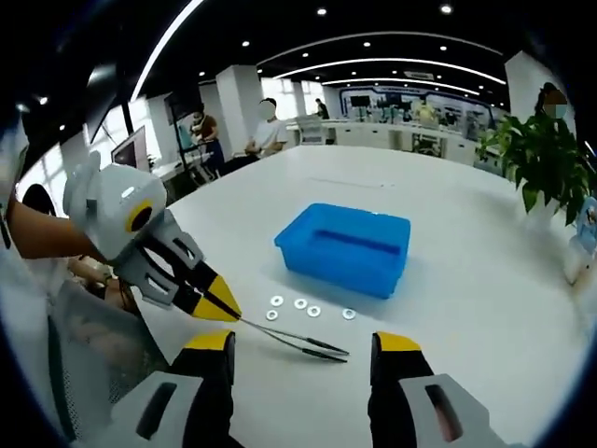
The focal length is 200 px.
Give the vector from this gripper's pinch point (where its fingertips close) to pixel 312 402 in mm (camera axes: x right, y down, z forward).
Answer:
(6, 92, 9)

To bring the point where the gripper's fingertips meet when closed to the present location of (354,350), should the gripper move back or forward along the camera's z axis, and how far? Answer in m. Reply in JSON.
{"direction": "forward", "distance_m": 0.050}

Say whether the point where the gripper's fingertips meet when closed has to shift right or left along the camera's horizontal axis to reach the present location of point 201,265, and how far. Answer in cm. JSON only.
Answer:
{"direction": "left", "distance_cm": 10.0}

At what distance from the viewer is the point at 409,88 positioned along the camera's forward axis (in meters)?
3.472

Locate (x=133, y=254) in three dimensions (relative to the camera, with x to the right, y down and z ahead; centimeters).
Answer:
(-14.5, 1.5, 12.5)

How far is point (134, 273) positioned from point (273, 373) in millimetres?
162

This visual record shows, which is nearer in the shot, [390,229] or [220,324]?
[220,324]

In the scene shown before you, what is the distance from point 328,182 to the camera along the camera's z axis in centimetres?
55.5

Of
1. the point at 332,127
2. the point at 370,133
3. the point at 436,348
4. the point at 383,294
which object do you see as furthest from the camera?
the point at 332,127

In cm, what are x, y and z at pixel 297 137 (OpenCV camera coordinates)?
(-6.6, -157.8, 285.2)

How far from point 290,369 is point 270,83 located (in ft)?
18.893

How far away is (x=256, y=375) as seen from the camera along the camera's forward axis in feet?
0.534

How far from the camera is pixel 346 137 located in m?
2.373

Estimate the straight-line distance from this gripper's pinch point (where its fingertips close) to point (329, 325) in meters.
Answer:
0.093

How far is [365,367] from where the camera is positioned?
15.8 centimetres

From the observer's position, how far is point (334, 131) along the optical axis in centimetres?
255.0

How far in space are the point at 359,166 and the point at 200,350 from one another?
707 millimetres

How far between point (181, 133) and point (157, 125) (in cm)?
277.1

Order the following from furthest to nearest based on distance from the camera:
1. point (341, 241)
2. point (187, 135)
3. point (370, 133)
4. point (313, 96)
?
point (313, 96) → point (370, 133) → point (187, 135) → point (341, 241)

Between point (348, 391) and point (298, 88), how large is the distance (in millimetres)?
6367

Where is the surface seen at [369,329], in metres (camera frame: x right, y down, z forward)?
(0.076, 0.102, 0.193)

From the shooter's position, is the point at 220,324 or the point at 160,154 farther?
the point at 160,154

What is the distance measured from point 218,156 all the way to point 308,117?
4.607 feet

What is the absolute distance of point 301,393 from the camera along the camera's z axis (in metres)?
0.144

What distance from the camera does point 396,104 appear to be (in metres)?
3.530

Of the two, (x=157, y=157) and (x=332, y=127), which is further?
(x=157, y=157)

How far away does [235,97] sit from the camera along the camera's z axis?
2811mm
